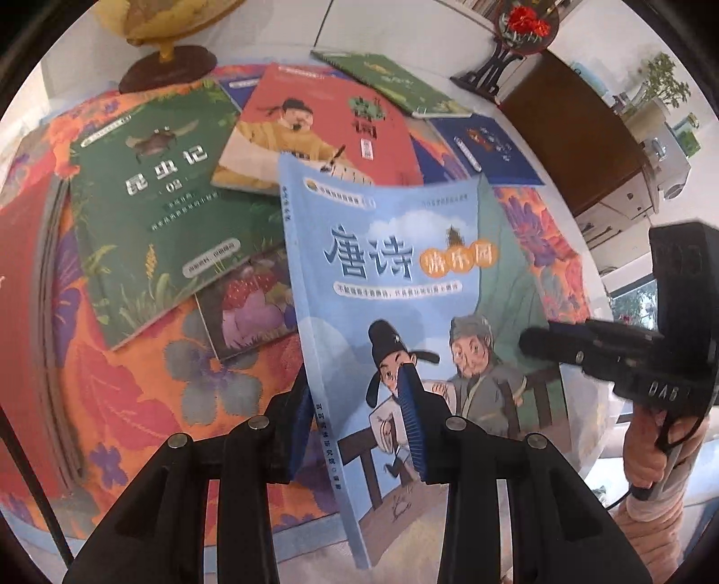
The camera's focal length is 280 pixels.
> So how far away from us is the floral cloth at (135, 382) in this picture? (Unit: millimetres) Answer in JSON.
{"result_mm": 111}
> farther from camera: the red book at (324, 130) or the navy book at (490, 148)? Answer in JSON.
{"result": "navy book"}
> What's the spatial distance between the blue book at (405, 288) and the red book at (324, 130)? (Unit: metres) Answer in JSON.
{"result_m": 0.154}
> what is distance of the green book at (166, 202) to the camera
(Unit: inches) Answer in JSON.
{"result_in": 5.6}
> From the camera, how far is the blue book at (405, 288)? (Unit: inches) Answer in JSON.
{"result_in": 6.5}
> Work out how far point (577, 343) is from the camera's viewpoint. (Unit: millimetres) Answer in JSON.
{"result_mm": 116}
